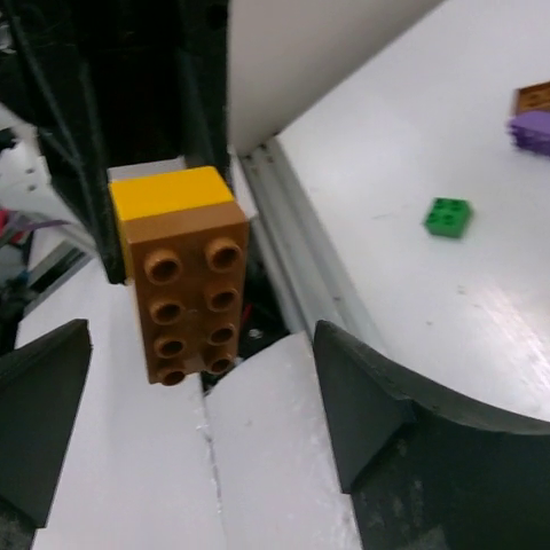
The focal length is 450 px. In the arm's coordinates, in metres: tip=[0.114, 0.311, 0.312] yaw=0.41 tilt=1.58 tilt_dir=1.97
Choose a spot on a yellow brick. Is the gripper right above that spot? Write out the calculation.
Yellow brick: pixel (154, 195)
Spot straight below the gripper: (200, 329)
Error right in the image ≈ 0.020 m, after correcting for the viewing angle (in raw pixels, the point is left of the landing spot)
Error up in the image ≈ 0.013 m
Image right, in the arm's axes = (cos(yaw), sin(yaw)) = (cos(0.41), sin(0.41)) = (0.917, 0.399)
Image up, in the arm's axes = (-sin(yaw), cos(yaw)) = (-0.399, 0.917)
Move = error right · image right + error up · image up = 0.020 · (0.917, 0.399) + 0.013 · (-0.399, 0.917) = (0.013, 0.020) m
Goal = tip + move = (0.114, 0.311) + (0.013, 0.020) = (0.127, 0.331) m
Length of the move = √(0.013² + 0.020²) = 0.024 m
Lined up (within 0.02 m)? 0.024 ≥ 0.02, so no
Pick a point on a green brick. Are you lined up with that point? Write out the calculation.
Green brick: pixel (449, 214)
Spot straight below the gripper: (200, 329)
Error right in the image ≈ 0.073 m
Error up in the image ≈ 0.231 m
Image right, in the arm's axes = (cos(yaw), sin(yaw)) = (cos(0.41), sin(0.41)) = (0.917, 0.399)
Image up, in the arm's axes = (-sin(yaw), cos(yaw)) = (-0.399, 0.917)
Move = error right · image right + error up · image up = 0.073 · (0.917, 0.399) + 0.231 · (-0.399, 0.917) = (-0.025, 0.241) m
Goal = tip + move = (0.114, 0.311) + (-0.025, 0.241) = (0.089, 0.552) m
Length of the move = √((-0.025)² + 0.241²) = 0.242 m
Lined up (within 0.02 m)? 0.242 ≥ 0.02, so no
